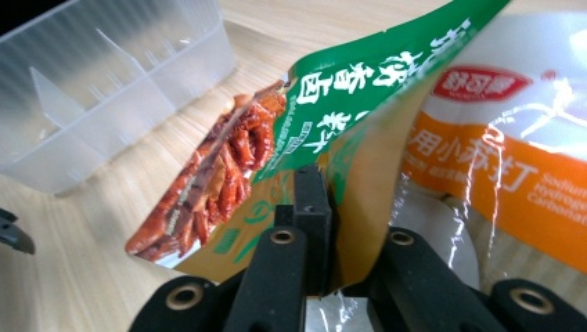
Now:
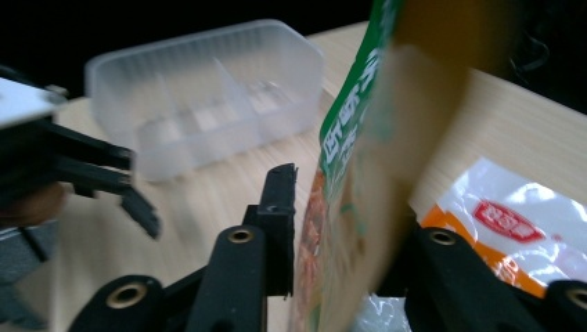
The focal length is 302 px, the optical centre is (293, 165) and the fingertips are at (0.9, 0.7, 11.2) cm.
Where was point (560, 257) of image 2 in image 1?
[560, 99]
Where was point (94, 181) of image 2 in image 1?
out of view
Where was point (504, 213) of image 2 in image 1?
[471, 74]
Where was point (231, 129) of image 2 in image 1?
[124, 100]
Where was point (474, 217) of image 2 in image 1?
[434, 96]
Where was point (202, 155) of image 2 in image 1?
[110, 143]
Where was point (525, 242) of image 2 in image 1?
[506, 98]
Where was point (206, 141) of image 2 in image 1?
[110, 124]
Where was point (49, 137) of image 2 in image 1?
out of view
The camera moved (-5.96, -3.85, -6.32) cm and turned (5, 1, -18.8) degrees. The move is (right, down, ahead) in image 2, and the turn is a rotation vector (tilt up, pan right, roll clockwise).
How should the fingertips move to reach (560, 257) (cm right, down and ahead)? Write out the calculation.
Same point in image 1: (560, 99)
Lens distortion: small
With the camera's turn undone = (560, 99) rotated by (-5, -1, 18.8) degrees = (553, 213)
Parallax in y = 213 - 257 = -44 px
Pixels from centre = 213 - 165 = 48 px
Depth = (focal length * move down - pixels from centre * move ahead) / parallax = (302 * (-3.85) - 48 * (-6.32)) / (-44) = (-1162.7 - (-303.36)) / (-44) = -859.34 / (-44) = 19.5 cm
Right of the camera ~ 17.4 cm
Down from the camera ~ 6.0 cm
Offset = (right, down, depth) - fingertips = (17.4, 6.0, 19.5) - (0.9, 0.7, 11.2) = (16.5, 5.3, 8.3) cm
Between the fingers? no
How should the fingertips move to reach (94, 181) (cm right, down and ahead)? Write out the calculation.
Same point in image 1: out of view, so can't triangulate
Depth ~ 21.0 cm
Right of the camera = (x - centre x) * depth / focal length = (94 - 293) * 21.0 / 302 = -13.8 cm
Down from the camera = (y - centre y) * depth / focal length = (181 - 165) * 21.0 / 302 = 1.1 cm
Offset = (right, down, depth) - fingertips = (-13.8, 1.1, 21.0) - (0.9, 0.7, 11.2) = (-14.7, 0.4, 9.8) cm
Between the fingers? no
